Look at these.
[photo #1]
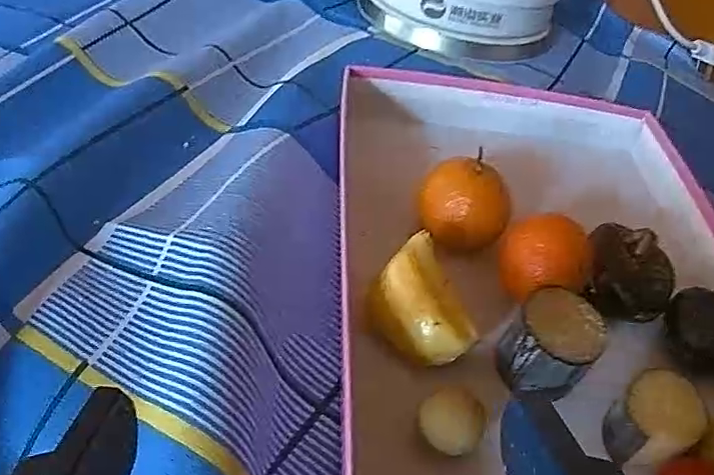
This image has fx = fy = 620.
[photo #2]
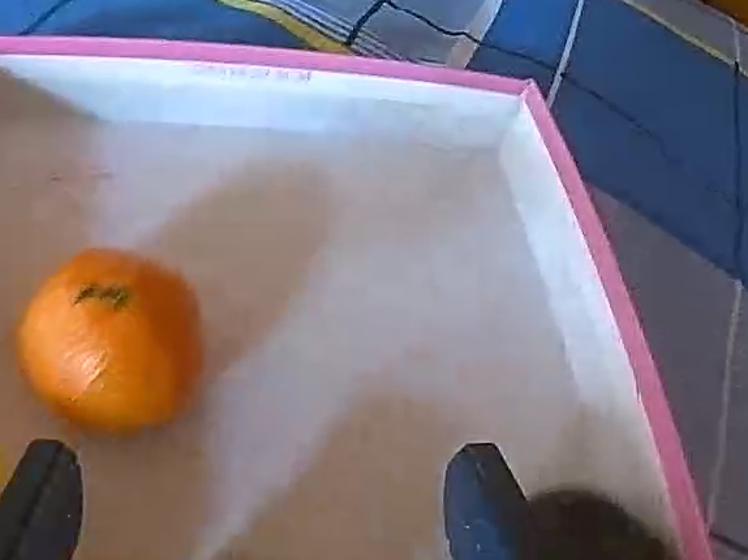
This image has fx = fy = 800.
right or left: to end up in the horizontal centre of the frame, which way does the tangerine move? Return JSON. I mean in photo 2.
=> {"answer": "right"}
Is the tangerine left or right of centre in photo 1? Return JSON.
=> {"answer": "right"}
